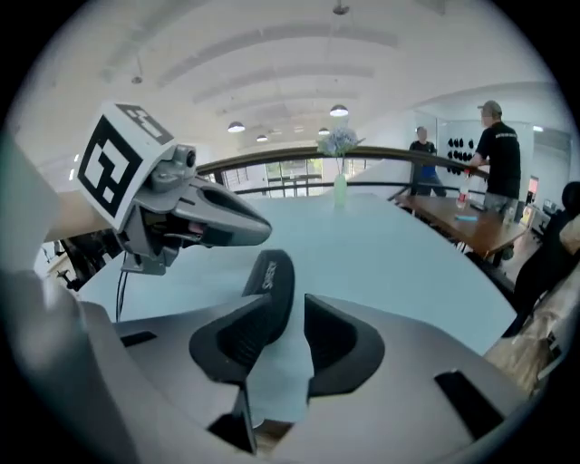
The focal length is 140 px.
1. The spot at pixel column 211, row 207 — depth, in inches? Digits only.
4.5
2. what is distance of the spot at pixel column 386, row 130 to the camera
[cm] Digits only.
307.9
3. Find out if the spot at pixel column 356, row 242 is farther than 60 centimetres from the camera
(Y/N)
N
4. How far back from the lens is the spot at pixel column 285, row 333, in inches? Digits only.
6.1
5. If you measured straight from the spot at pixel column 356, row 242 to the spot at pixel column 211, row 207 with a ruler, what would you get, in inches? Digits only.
12.6
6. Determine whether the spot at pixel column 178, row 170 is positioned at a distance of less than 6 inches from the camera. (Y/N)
Y
